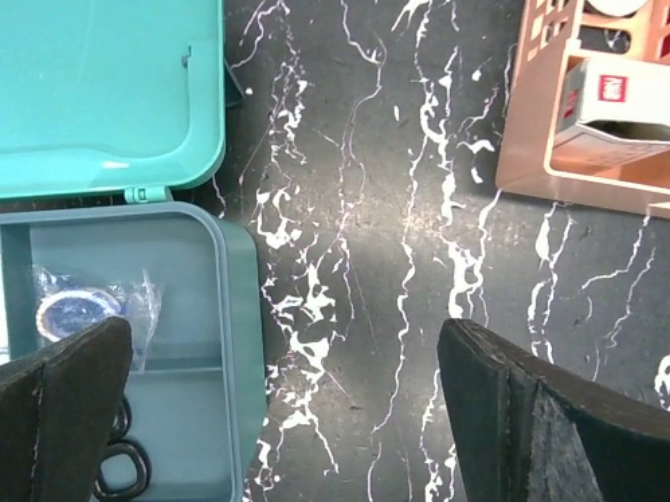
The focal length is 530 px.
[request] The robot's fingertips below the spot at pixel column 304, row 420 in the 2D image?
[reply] no
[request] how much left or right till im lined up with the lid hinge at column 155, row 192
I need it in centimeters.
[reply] left 6.2cm
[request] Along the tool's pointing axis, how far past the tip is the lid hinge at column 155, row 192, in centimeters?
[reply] 9.9cm
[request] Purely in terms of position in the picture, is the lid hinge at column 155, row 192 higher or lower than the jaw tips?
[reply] higher
